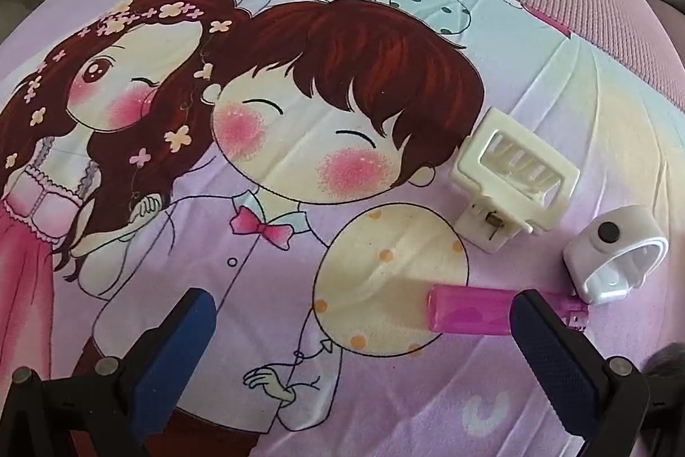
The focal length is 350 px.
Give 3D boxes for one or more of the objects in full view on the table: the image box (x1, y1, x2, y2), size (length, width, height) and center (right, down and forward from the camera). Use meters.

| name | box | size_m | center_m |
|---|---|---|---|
| cream plastic clip | [451, 108, 579, 253] | [0.055, 0.046, 0.029] | [0.070, -0.015, 0.136] |

